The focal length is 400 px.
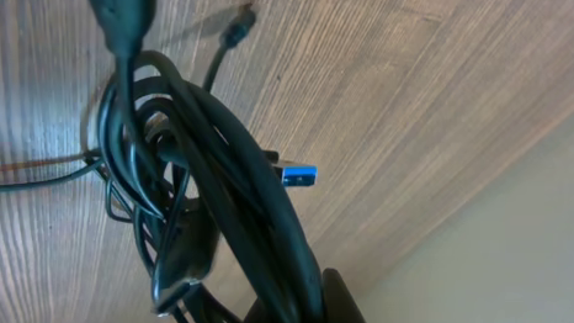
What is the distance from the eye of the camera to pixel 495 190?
522 mm

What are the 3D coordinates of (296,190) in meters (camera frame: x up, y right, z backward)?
(-0.026, 0.009, -0.362)

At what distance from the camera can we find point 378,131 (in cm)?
32.6

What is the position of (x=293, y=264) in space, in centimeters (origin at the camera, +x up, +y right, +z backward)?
(-1.9, 0.1, -7.3)

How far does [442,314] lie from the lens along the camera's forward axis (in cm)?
61.7

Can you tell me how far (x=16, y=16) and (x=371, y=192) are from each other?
33.5 centimetres

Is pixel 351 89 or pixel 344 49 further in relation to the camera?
pixel 351 89

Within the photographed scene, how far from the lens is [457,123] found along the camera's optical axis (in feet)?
1.18

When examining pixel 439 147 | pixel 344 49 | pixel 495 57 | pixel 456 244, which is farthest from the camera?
pixel 456 244

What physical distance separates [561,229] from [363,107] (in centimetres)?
34.0

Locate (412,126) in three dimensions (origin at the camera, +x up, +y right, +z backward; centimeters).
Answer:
(3.0, 10.8, -33.7)

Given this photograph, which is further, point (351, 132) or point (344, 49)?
point (351, 132)

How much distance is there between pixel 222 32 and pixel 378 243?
43.9 cm

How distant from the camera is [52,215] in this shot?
278 millimetres

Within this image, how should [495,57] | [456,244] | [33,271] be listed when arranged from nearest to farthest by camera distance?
[495,57] → [33,271] → [456,244]

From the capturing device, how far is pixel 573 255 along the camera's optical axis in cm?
45.0

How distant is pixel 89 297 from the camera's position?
400 millimetres

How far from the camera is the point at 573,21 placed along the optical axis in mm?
290

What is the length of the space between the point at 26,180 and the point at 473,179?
1.504ft

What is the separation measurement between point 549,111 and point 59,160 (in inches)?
17.57

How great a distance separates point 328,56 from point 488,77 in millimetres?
159

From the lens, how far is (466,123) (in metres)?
0.37

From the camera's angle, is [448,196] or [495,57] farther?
[448,196]
